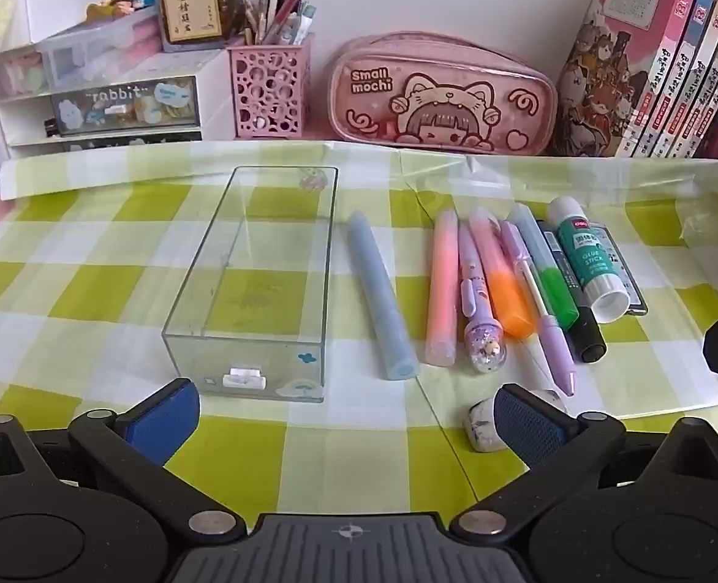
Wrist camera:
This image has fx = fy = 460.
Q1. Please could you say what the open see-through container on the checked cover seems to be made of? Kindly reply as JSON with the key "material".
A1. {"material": "plastic"}

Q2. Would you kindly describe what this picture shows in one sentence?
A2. A gripper with two dark fingers is over a desk with a green and white checked cover, where an empty clear box sits beside pens, markers and a glue stick, with a pink pencil case, books and small drawers behind.

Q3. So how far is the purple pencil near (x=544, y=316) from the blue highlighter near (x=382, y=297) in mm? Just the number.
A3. 94

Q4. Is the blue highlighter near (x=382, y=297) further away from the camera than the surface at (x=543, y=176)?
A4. no

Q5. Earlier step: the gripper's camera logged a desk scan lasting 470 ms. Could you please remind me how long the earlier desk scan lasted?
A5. It lasted 470 ms.

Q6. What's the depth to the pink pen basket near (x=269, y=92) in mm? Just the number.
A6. 420

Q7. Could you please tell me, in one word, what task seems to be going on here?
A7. Tidying

